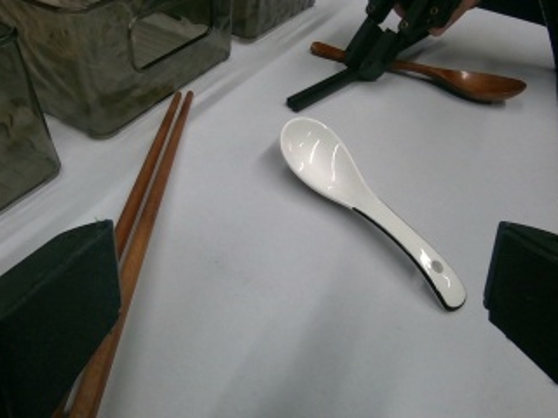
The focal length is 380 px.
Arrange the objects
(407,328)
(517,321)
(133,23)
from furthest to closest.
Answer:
(133,23) > (407,328) > (517,321)

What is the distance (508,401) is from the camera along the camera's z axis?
157 mm

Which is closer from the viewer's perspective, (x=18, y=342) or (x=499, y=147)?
(x=18, y=342)

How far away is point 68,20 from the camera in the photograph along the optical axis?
0.576ft

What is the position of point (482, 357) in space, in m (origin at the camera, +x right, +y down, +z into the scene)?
(0.089, 0.066, 0.168)

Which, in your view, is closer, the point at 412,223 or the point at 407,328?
the point at 407,328

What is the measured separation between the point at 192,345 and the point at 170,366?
0.012 meters

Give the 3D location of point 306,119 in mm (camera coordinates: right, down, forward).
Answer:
(16, -55, 232)

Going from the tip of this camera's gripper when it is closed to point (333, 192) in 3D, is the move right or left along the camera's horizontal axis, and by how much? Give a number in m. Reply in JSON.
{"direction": "right", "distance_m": 0.024}

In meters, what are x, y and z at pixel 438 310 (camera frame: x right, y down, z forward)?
(0.076, 0.048, 0.181)

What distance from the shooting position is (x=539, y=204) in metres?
0.245

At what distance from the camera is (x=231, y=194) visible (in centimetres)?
21.4

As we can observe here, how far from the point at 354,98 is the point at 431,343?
0.651 ft

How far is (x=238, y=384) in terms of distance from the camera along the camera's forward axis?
0.479 ft

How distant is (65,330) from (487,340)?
17.6 centimetres

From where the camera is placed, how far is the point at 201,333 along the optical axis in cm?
15.7

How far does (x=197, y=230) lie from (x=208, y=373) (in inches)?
2.83

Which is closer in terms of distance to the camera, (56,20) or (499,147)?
(56,20)

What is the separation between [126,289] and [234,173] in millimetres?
96

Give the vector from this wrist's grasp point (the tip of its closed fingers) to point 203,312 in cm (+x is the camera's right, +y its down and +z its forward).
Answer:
(-3.9, 3.8, 5.0)

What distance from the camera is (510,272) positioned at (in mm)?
77

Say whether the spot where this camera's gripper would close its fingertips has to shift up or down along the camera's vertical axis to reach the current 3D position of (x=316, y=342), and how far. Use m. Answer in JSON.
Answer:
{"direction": "down", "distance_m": 0.050}

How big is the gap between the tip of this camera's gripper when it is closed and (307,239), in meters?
0.087

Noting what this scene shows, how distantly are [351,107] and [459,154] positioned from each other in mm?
85

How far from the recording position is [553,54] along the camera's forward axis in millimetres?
417

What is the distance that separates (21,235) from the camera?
17.6 centimetres

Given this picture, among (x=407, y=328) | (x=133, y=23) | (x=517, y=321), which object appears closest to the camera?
(x=517, y=321)
